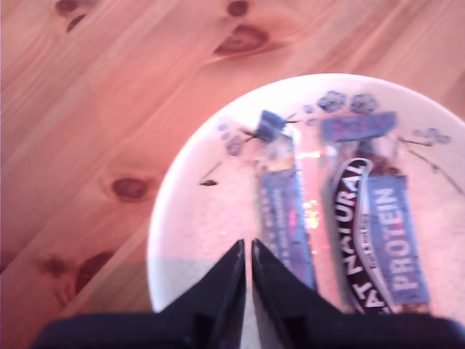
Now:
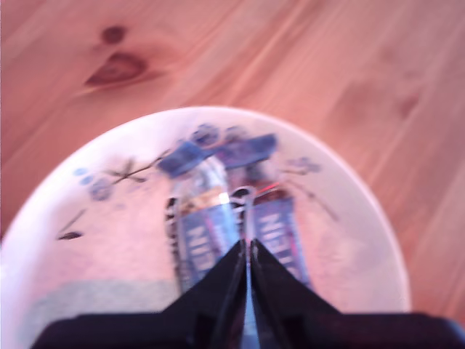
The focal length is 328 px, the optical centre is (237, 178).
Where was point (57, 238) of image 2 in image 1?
[199, 183]
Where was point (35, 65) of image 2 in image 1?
[171, 35]
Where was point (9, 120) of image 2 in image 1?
[149, 83]
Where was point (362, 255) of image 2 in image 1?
out of view
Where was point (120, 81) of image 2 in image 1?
[245, 51]
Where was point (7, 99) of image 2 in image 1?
[148, 65]
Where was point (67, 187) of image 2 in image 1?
[212, 141]
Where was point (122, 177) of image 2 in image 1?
[252, 136]
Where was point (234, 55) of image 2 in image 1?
[352, 27]
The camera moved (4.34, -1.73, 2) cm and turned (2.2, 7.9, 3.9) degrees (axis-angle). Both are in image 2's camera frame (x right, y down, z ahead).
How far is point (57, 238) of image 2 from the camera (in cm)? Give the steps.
In image 1: (199, 183)
Lens distortion: small
With the camera's turn undone = (199, 183) rotated by (-2.2, -7.9, -3.9) degrees = (153, 200)
Parallax in x = 153 - 57 = 96 px
Pixels from centre = 153 - 237 = -84 px
Depth = (focal length · move right - pixels from centre · move ahead) / parallax = (328 · 4.34 - (-84) · 2) / 96 = (1423.52 - (-168)) / 96 = 1591.52 / 96 = 16.6 cm
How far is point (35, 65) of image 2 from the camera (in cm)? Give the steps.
In image 1: (171, 35)
Lens distortion: small
With the camera's turn undone = (171, 35) rotated by (-2.2, -7.9, -3.9) degrees = (114, 51)
Parallax in x = 114 - 35 = 79 px
Pixels from centre = 114 - 237 = -123 px
Depth = (focal length · move right - pixels from centre · move ahead) / parallax = (328 · 4.34 - (-123) · 2) / 79 = (1423.52 - (-246)) / 79 = 1669.52 / 79 = 21.1 cm
